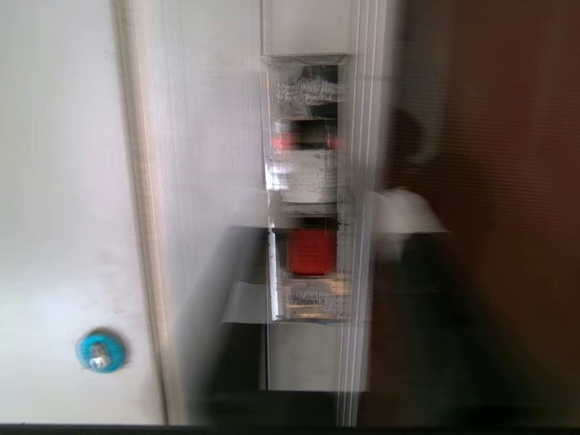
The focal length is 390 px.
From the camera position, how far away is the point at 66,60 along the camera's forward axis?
29.9 centimetres

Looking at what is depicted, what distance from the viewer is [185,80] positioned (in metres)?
0.27

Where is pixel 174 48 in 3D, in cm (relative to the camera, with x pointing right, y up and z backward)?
(-7.8, 11.4, -26.3)

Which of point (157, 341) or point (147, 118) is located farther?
point (157, 341)

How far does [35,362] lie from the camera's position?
403 mm

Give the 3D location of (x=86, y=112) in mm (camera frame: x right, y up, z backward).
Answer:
(-162, 84, -312)

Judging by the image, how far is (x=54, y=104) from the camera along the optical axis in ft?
1.03

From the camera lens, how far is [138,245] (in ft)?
1.14

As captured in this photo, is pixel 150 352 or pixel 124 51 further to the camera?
pixel 150 352

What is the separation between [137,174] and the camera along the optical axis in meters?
0.32

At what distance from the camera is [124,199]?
1.091 ft

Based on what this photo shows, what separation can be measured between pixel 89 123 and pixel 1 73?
0.247ft

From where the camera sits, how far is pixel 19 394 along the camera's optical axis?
1.373ft

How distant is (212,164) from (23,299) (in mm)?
251

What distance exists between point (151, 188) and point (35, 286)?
6.71 inches

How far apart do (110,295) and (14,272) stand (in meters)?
0.09

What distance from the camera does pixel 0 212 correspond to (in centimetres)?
35.0

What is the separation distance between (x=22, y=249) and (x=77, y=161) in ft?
0.35

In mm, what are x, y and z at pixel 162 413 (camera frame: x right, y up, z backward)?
(-135, -208, -412)

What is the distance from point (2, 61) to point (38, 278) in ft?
0.62
